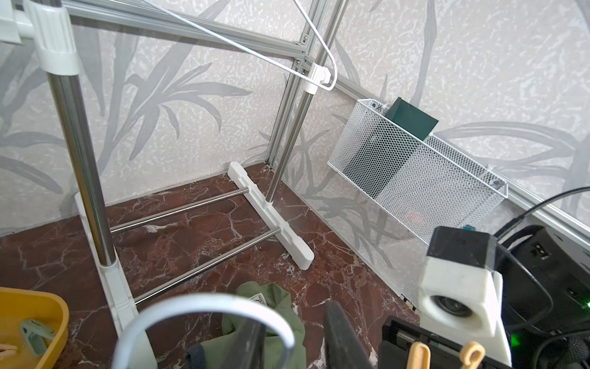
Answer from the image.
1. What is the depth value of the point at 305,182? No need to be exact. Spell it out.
Eight hundred sixty millimetres
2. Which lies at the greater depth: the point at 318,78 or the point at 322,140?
The point at 322,140
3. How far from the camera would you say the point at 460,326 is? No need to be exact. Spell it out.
One hundred twenty-six millimetres
